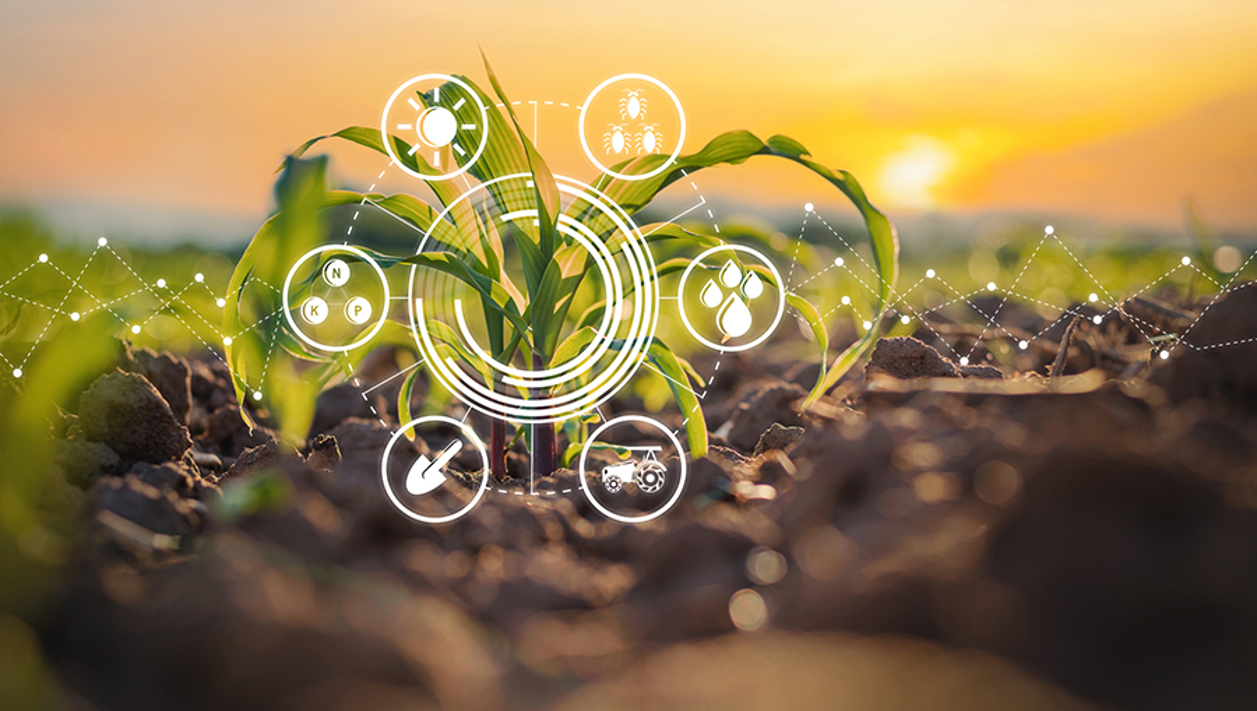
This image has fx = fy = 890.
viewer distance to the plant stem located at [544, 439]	70.9 centimetres.
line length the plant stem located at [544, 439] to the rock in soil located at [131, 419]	30.8 centimetres.
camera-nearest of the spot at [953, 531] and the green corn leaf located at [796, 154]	The spot at [953, 531].
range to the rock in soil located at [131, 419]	66.8 centimetres.
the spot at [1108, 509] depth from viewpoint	36.3 centimetres.
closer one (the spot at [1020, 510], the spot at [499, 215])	The spot at [1020, 510].
